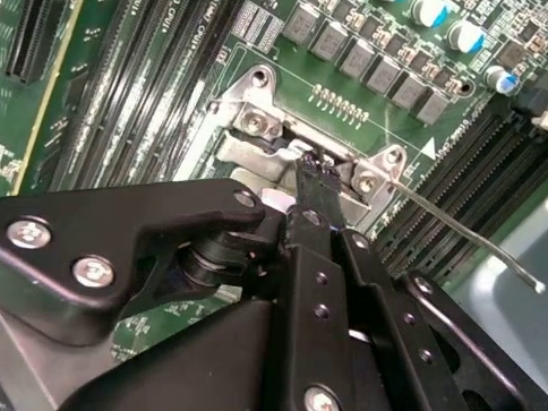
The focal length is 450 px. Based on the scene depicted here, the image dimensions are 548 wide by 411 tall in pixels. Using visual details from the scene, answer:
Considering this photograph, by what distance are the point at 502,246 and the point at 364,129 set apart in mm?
81

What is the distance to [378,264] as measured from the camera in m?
0.117

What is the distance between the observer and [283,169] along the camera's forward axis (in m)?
0.158

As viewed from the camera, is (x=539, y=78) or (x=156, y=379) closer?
(x=156, y=379)

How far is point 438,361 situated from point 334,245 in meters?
0.047

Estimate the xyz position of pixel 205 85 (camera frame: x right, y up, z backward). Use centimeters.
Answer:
(-2.3, 4.0, -14.9)

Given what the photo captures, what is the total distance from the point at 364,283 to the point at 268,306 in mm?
28

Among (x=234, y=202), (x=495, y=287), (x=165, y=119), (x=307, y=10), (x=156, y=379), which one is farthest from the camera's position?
(x=495, y=287)

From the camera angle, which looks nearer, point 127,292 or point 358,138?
point 127,292

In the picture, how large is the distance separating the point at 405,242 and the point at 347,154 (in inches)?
1.94

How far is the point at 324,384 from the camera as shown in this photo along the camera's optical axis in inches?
2.61

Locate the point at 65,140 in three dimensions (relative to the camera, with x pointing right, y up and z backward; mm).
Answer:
(-72, 22, -154)

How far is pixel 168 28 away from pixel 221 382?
0.113m

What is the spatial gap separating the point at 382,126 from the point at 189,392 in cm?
12.0

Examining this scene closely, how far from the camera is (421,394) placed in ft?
0.241

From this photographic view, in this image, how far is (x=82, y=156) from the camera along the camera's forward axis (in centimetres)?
15.9

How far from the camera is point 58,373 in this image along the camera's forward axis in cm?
6.3

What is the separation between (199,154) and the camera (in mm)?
161

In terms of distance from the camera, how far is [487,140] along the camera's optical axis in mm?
160

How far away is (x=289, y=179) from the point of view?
158mm

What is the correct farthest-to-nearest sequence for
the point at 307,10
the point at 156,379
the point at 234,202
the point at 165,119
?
the point at 165,119 → the point at 307,10 → the point at 234,202 → the point at 156,379

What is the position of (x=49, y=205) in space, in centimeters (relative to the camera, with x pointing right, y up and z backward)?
(-3.9, 0.0, -7.7)

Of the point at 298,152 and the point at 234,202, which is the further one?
the point at 298,152
